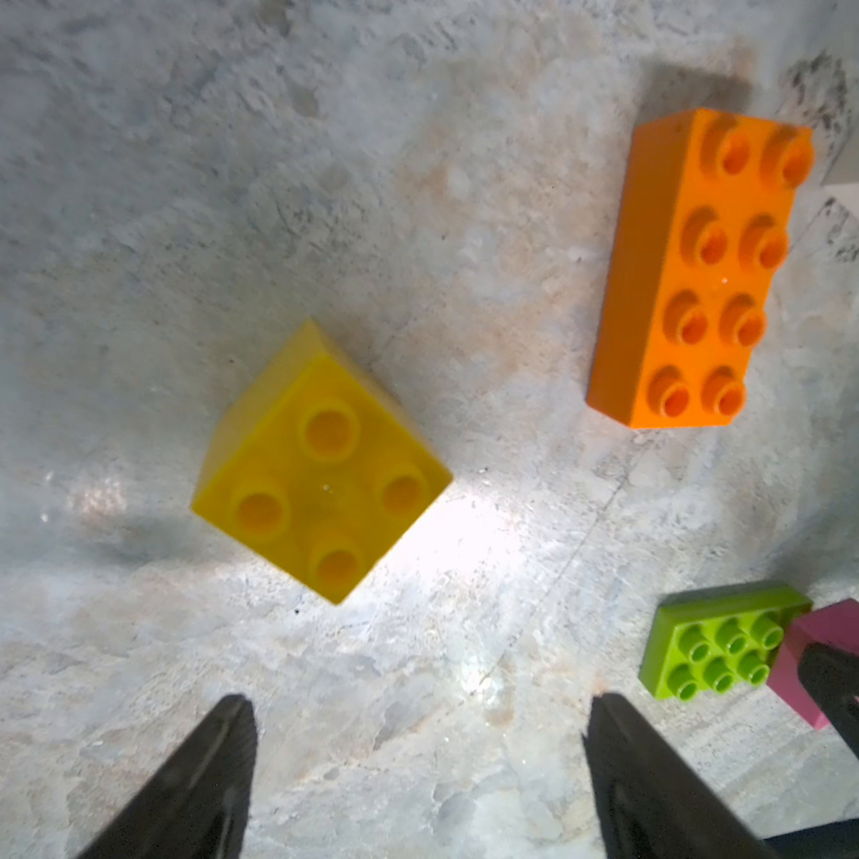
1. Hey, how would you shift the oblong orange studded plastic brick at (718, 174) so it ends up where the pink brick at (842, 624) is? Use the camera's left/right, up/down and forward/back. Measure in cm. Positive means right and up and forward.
[+9.4, -11.3, +7.8]
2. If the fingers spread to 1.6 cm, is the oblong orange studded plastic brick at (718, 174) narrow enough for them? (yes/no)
no
